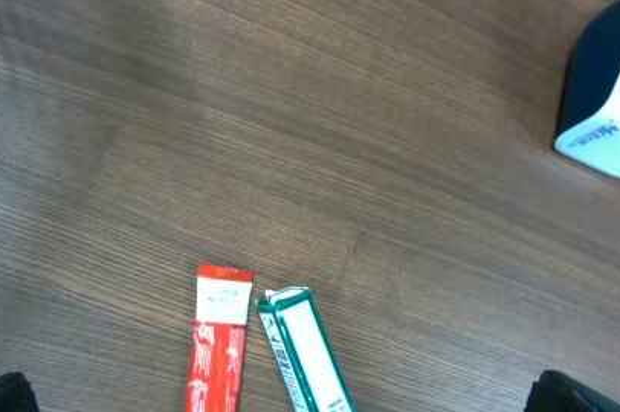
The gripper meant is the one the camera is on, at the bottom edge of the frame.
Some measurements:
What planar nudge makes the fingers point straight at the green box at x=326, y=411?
2.3cm to the right, then 13.7cm down
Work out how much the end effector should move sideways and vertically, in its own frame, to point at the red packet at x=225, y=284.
3.4cm to the left, then 8.7cm down
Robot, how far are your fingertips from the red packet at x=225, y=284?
19.7cm
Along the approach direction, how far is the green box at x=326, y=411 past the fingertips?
12.5cm
